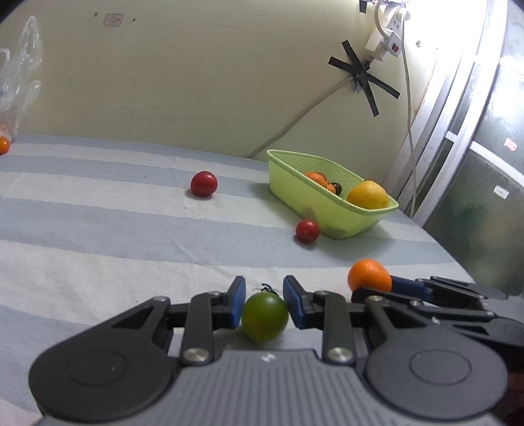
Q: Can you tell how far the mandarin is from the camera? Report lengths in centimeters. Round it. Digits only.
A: 18
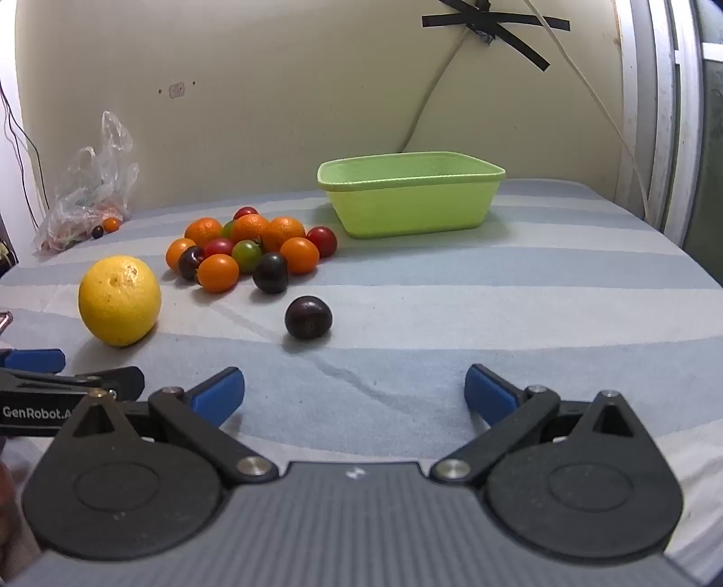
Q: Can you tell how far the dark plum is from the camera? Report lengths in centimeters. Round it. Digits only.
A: 18
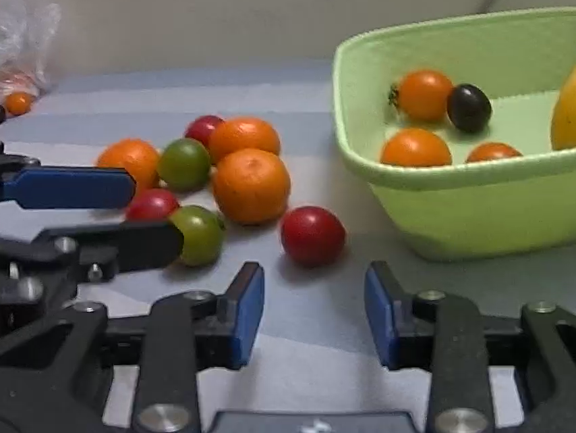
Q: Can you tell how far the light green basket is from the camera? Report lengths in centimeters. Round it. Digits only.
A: 16
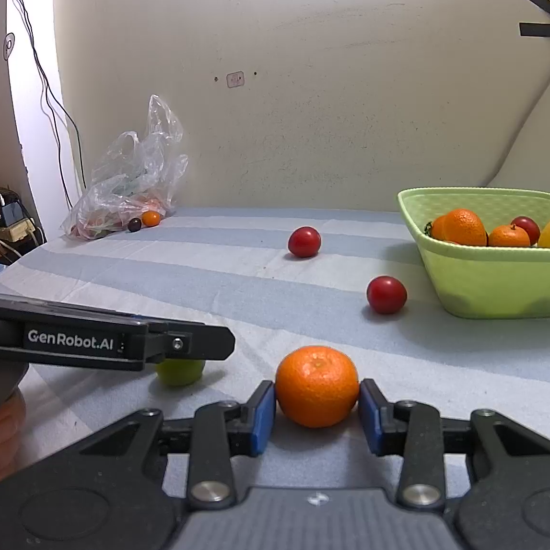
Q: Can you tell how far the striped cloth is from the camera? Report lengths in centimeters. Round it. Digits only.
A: 15
